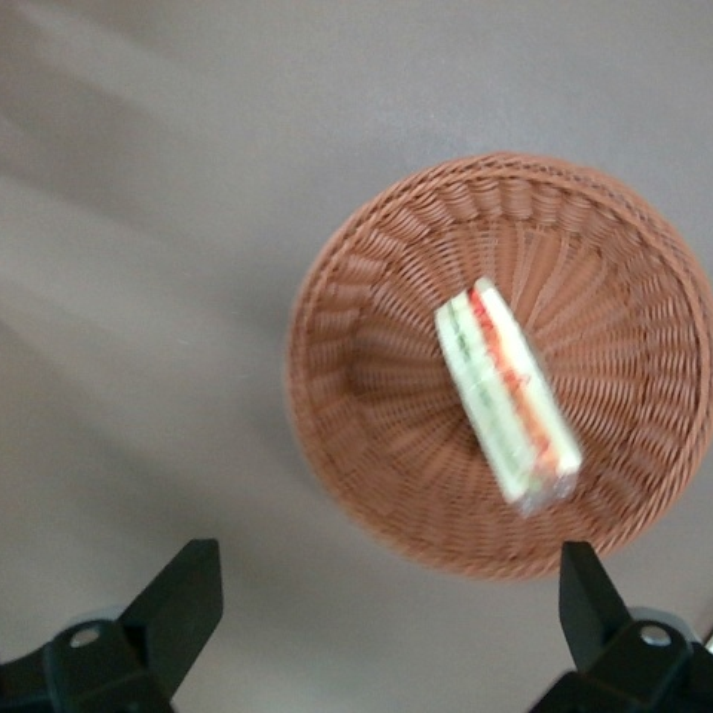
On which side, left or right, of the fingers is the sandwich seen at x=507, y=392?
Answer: right
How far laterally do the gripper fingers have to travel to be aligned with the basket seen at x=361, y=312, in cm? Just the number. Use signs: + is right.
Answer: -4.2
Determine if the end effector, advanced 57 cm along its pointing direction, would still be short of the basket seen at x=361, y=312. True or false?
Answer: false
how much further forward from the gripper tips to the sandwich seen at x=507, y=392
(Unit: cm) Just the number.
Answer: 18.5
